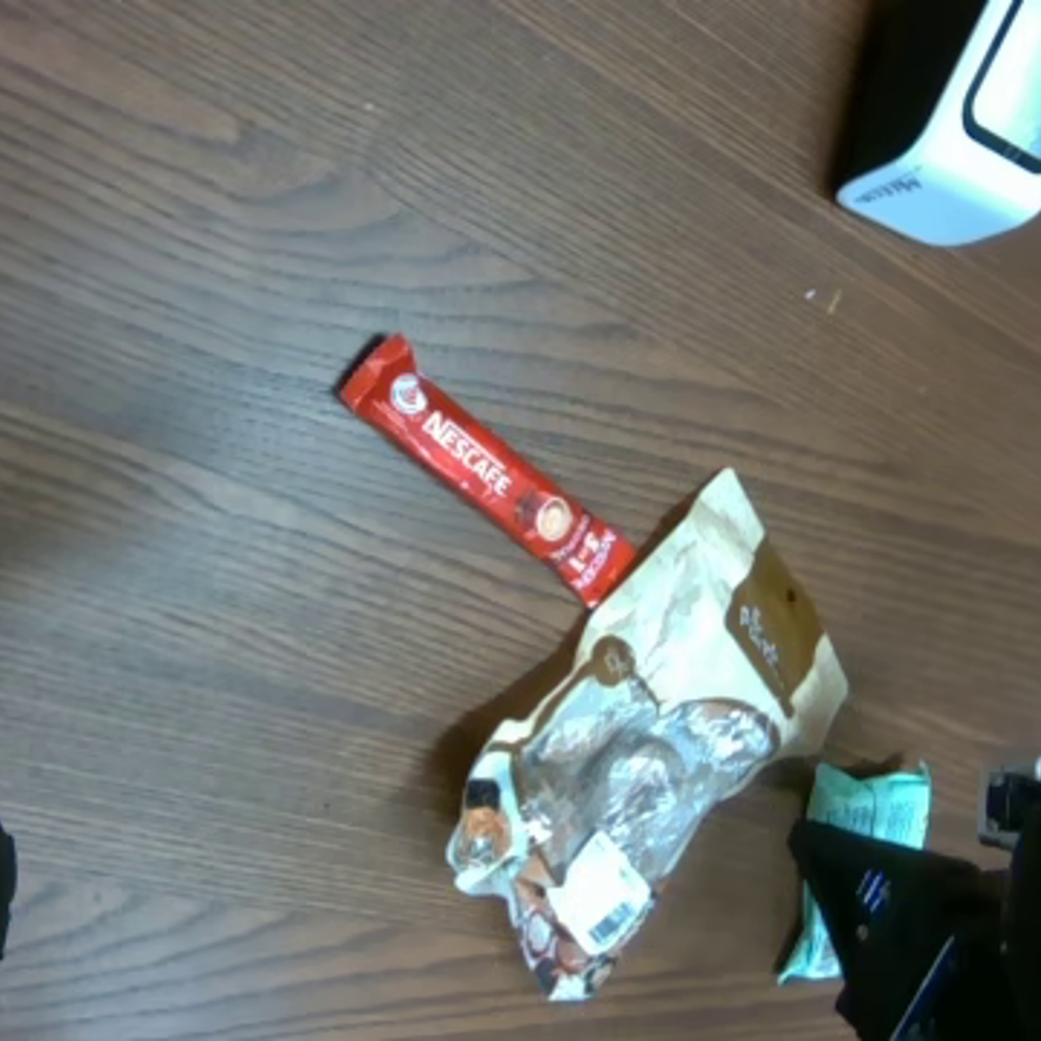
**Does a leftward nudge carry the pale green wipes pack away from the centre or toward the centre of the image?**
toward the centre

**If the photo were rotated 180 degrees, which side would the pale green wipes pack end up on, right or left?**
left

